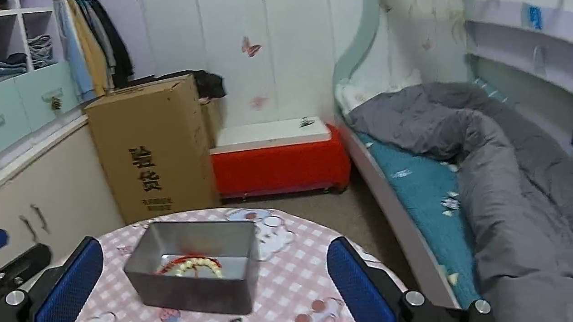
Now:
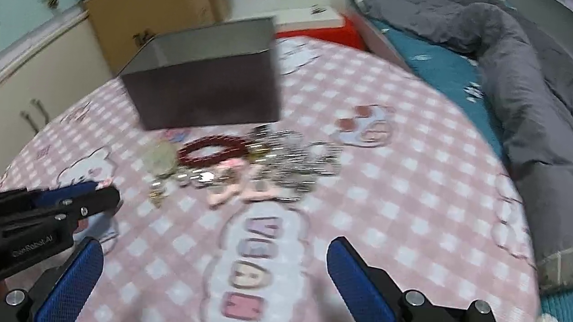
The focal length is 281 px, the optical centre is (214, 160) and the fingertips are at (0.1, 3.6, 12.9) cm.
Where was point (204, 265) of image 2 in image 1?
out of view
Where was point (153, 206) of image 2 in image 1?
out of view
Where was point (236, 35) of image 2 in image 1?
[223, 237]
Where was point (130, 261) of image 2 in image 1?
out of view
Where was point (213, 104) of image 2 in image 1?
[199, 293]
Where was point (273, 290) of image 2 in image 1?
out of view
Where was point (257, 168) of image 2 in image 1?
out of view
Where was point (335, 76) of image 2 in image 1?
[303, 266]
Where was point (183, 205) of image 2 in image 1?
out of view
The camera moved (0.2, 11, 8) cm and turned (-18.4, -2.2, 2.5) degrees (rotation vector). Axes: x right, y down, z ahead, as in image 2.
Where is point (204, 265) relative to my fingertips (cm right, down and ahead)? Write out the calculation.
Same point in image 1: out of view, so can't triangulate
Estimated depth ≈ 16.2 cm
Right of the camera ≈ -0.6 cm
Down from the camera ≈ 6.3 cm
From the fingertips = (right, down, depth) - fingertips = (-0.6, 6.3, 16.2) - (0.1, 3.6, 12.9) = (-0.7, 2.7, 3.3) cm
Between the fingers? no
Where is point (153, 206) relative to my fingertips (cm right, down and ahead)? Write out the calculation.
Same point in image 1: out of view, so can't triangulate
Estimated depth ≈ 20.7 cm
Right of the camera = (x - centre x) · depth / focal length = (153 - 214) · 20.7 / 281 = -4.5 cm
Down from the camera = (y - centre y) · depth / focal length = (206 - 160) · 20.7 / 281 = 3.4 cm
From the fingertips = (right, down, depth) - fingertips = (-4.5, 3.4, 20.7) - (0.1, 3.6, 12.9) = (-4.6, -0.2, 7.8) cm
Between the fingers? no
